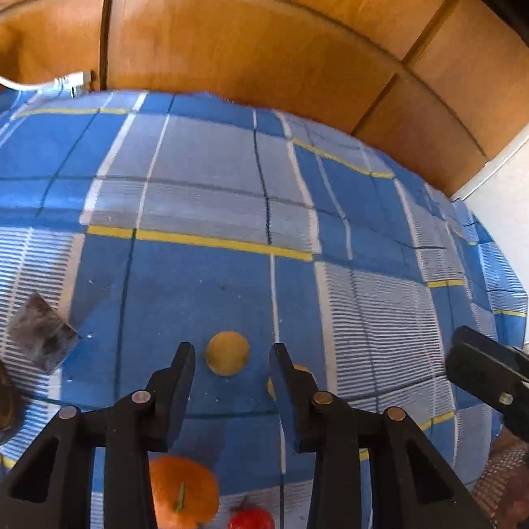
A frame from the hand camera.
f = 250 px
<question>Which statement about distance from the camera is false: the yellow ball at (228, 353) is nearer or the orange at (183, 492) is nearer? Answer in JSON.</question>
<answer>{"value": "the yellow ball is nearer"}</answer>
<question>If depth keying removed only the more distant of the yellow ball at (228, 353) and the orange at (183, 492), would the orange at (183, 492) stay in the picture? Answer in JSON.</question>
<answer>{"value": "yes"}</answer>
